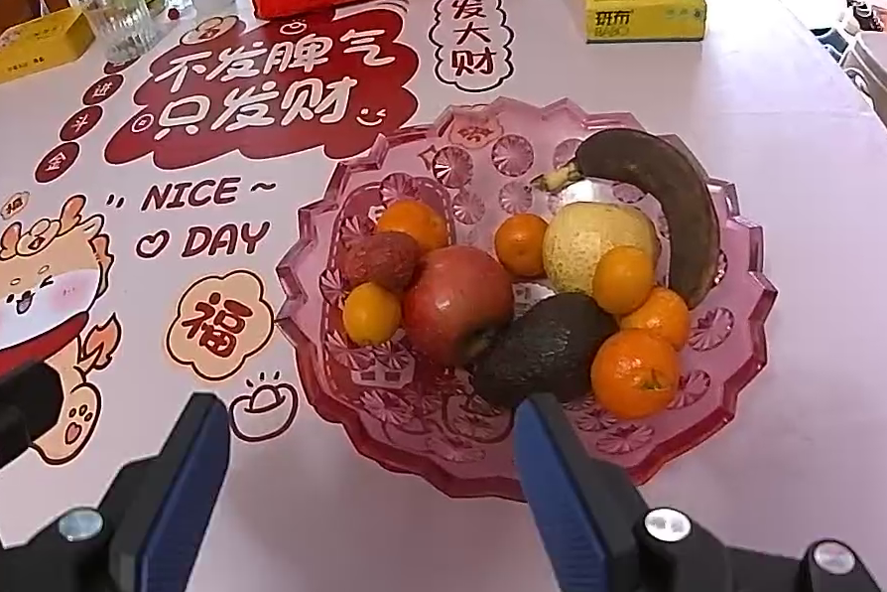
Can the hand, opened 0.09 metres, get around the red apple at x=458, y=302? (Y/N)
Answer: Y.
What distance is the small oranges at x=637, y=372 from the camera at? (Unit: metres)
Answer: Approximately 0.262 metres.
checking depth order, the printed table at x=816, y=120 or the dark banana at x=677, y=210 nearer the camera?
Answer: The dark banana.
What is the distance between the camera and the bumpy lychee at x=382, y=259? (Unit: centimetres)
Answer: Approximately 32.9 centimetres.
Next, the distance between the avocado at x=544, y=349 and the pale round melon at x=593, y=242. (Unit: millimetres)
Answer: Approximately 64 millimetres.
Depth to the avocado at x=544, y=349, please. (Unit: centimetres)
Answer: Approximately 29.9 centimetres.
